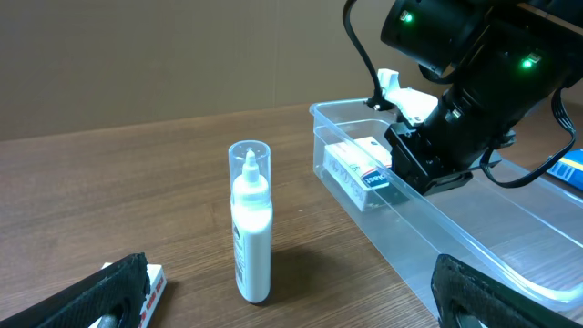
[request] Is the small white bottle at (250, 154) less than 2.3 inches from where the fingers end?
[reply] no
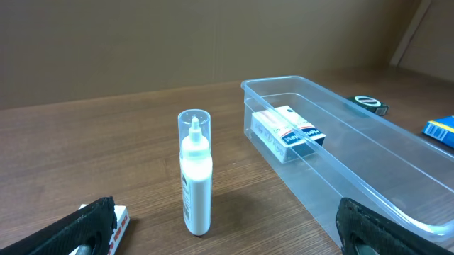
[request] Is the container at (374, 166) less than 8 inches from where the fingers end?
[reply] no
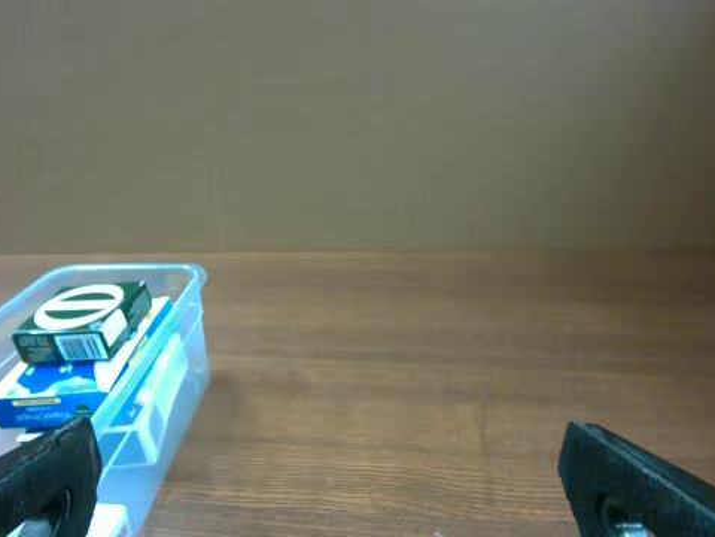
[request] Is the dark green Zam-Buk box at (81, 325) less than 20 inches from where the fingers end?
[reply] yes
